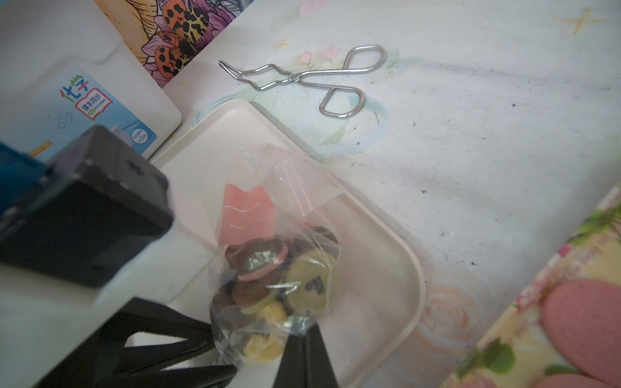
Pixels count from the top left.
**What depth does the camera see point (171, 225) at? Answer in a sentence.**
From where the picture was taken, point (171, 225) is about 0.072 m away.

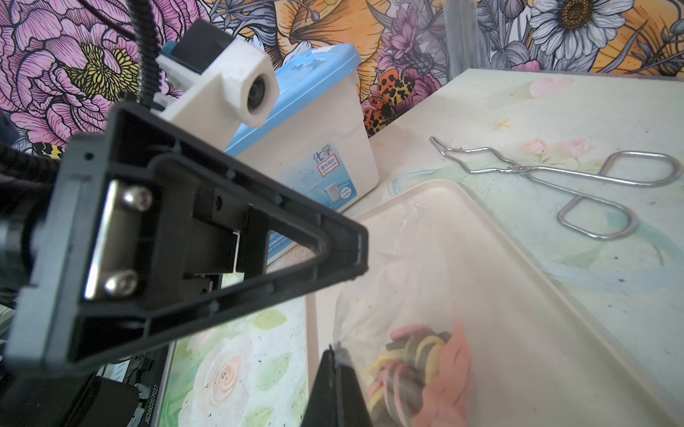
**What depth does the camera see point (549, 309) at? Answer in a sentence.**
From where the picture was taken, point (549, 309) is about 0.186 m away.

